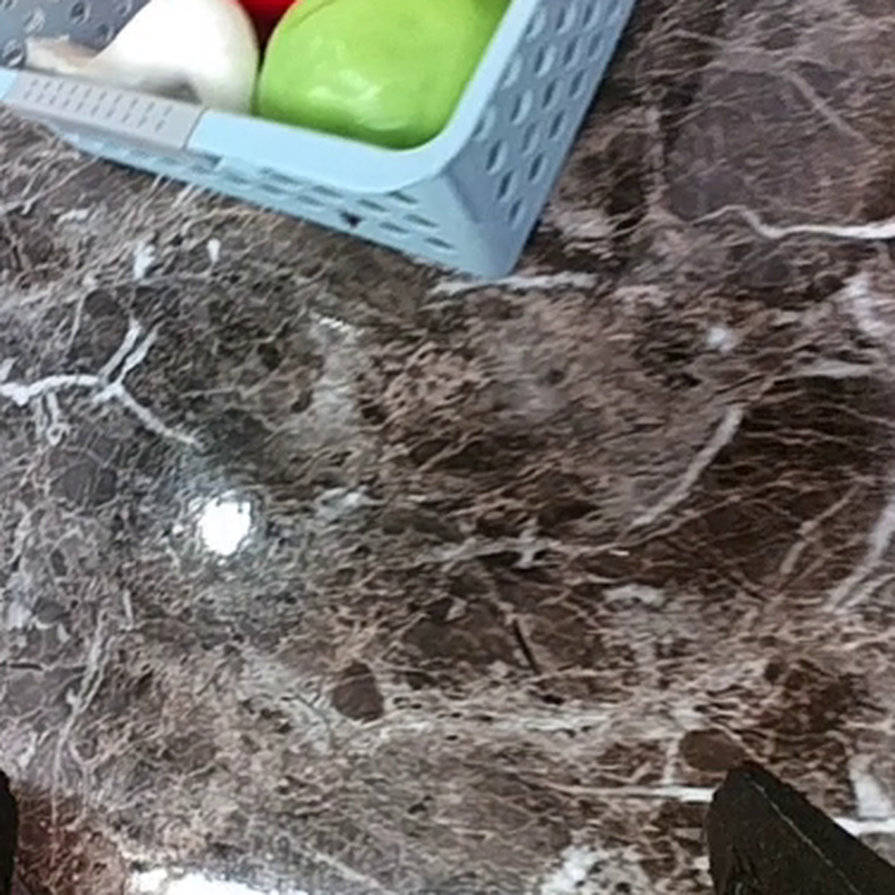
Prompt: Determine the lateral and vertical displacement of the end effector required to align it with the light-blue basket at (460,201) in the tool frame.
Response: 0.8 in right, 2.1 in up

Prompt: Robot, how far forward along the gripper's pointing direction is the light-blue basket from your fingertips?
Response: Around 4.5 in

